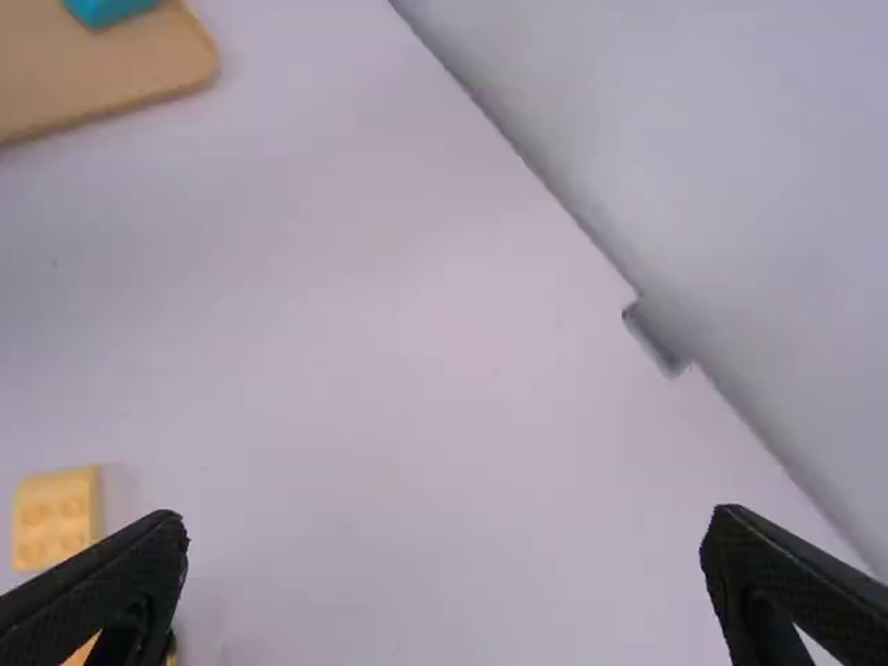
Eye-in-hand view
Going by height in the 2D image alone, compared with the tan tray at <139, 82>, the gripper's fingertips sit lower.
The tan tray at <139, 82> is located 43 cm from the end effector's fingertips.
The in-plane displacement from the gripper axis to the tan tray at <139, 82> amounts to 22 cm to the left and 7 cm up.
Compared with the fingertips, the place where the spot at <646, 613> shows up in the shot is lower.
